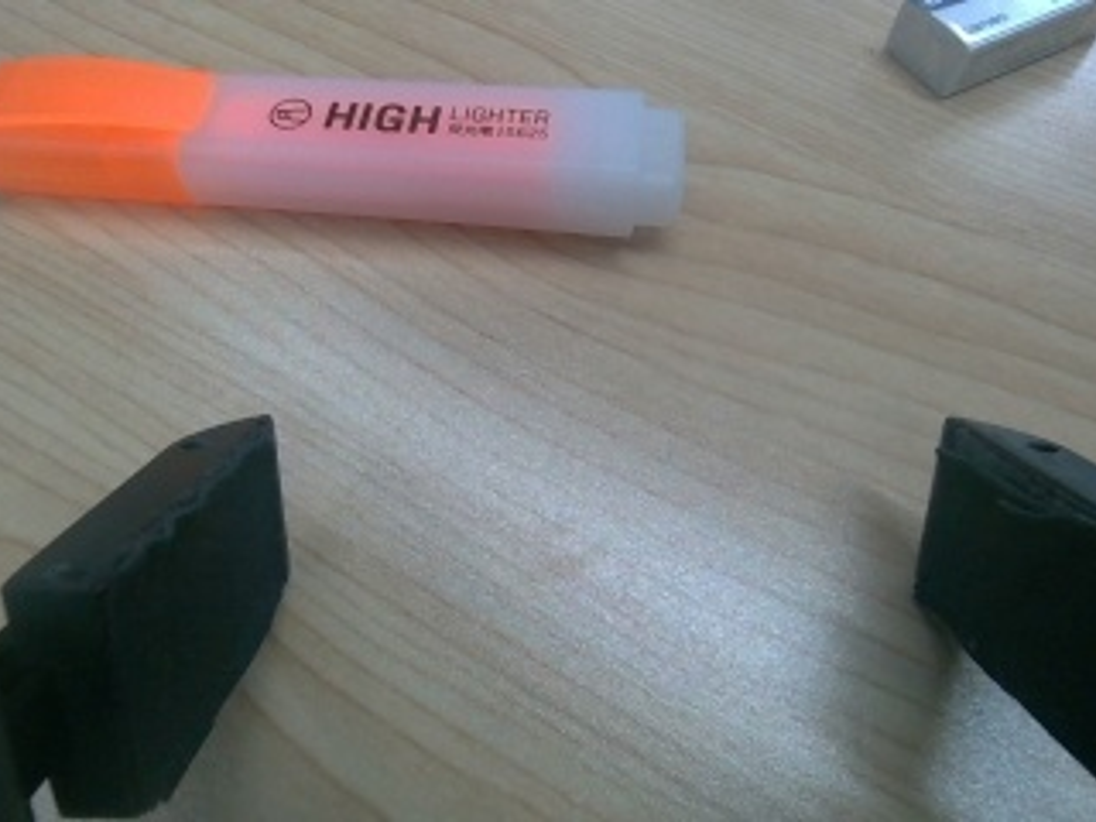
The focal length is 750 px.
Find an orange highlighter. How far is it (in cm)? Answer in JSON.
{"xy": [330, 142], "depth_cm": 11.9}
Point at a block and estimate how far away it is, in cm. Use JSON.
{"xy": [991, 39], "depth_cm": 13.5}
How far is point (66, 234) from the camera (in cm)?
12.8
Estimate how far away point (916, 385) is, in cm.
11.3
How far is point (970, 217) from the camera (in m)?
0.129
